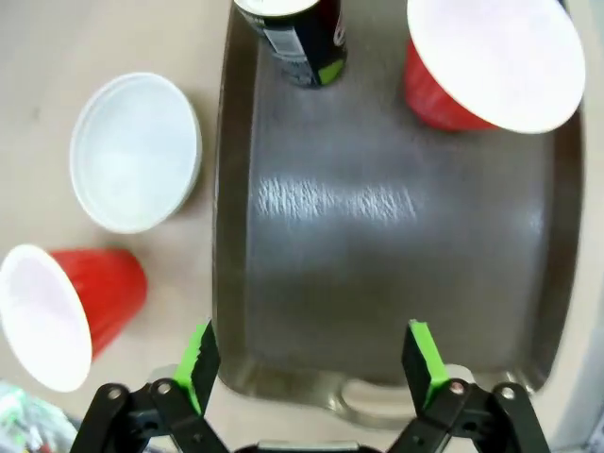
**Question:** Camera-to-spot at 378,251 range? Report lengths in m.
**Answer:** 0.252 m.

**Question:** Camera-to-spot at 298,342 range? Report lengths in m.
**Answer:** 0.268 m.

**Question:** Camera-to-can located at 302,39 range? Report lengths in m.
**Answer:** 0.153 m.

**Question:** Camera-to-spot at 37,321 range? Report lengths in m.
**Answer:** 0.185 m.

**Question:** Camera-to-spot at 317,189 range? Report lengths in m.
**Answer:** 0.251 m.

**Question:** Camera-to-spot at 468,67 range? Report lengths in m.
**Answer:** 0.126 m.

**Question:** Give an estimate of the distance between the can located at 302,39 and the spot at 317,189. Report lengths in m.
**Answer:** 0.118 m.

